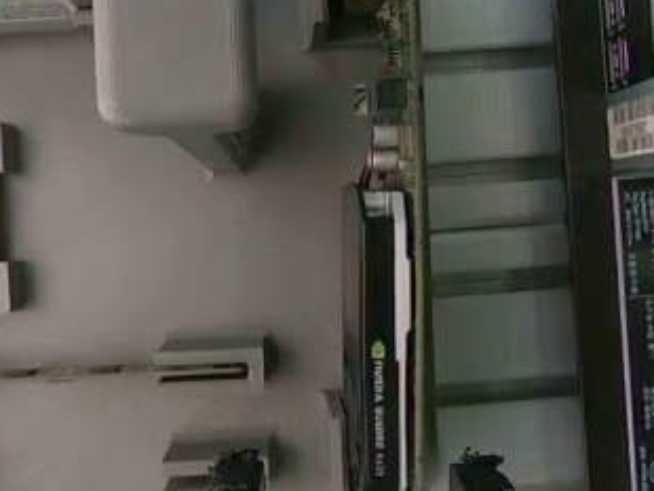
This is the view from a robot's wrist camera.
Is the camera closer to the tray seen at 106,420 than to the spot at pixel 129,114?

No

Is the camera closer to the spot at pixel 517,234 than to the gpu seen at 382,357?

No

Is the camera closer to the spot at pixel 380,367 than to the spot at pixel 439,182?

Yes

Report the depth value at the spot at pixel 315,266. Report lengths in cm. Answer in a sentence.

The camera sees the spot at pixel 315,266 at a depth of 29.2 centimetres.

